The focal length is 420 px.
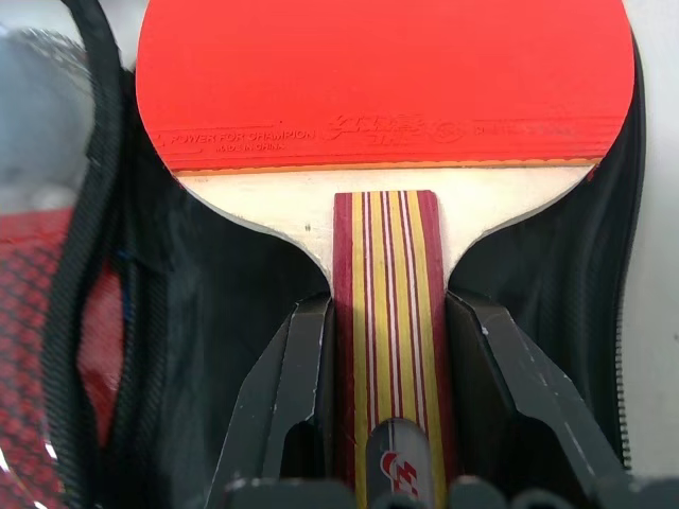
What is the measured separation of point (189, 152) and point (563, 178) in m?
0.099

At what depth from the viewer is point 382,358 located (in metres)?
0.082

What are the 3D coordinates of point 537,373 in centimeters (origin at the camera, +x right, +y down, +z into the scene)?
(3.1, 1.8, 6.3)

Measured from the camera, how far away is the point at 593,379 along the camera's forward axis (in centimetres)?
10.8

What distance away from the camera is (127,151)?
142 millimetres

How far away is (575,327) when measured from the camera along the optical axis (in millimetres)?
114

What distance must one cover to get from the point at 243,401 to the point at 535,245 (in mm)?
102

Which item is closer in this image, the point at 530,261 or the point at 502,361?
the point at 502,361

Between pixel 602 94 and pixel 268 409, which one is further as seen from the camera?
pixel 602 94

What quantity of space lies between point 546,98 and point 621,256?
0.052 m

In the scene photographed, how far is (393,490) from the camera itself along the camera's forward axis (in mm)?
69

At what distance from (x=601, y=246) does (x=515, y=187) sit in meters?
0.039

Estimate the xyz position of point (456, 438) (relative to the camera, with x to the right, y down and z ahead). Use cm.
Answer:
(2.3, 3.4, 7.8)

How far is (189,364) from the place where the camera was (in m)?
0.121

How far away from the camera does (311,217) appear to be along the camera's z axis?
0.106m

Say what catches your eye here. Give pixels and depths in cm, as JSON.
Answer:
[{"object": "striped wooden handle", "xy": [385, 266], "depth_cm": 9.2}]

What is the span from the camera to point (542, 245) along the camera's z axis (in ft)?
0.416

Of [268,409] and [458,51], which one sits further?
[458,51]
